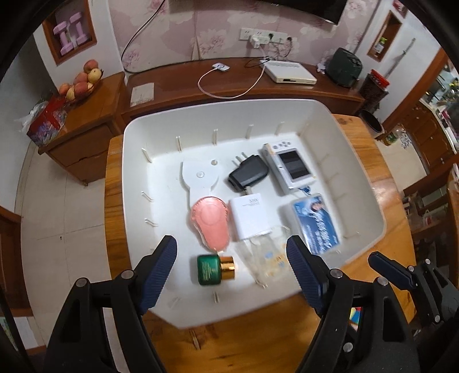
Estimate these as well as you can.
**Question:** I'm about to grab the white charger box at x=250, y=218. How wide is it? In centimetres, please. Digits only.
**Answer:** 4.4

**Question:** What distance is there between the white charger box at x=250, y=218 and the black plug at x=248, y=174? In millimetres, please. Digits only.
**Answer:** 65

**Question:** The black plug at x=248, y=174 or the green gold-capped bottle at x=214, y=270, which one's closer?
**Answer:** green gold-capped bottle

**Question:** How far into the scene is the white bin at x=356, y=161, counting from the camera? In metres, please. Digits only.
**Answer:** 0.211

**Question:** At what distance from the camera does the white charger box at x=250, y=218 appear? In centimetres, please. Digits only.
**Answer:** 21.9

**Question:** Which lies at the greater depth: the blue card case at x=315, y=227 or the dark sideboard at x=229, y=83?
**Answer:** dark sideboard

